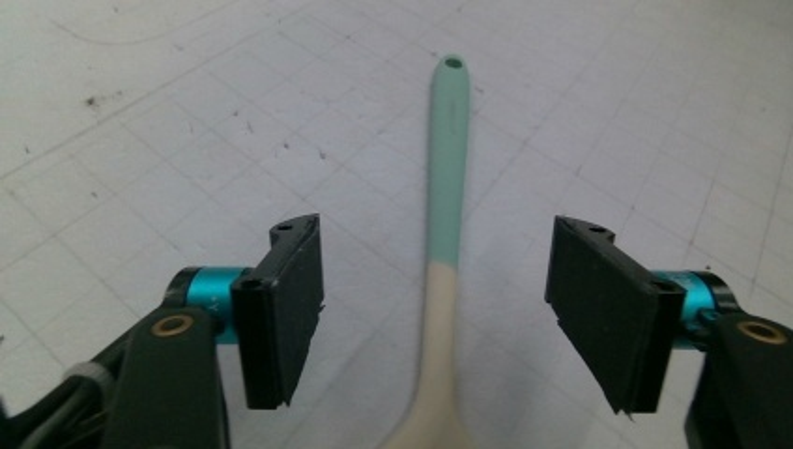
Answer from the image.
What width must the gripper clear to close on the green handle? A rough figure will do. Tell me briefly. The green handle: about 13 mm.
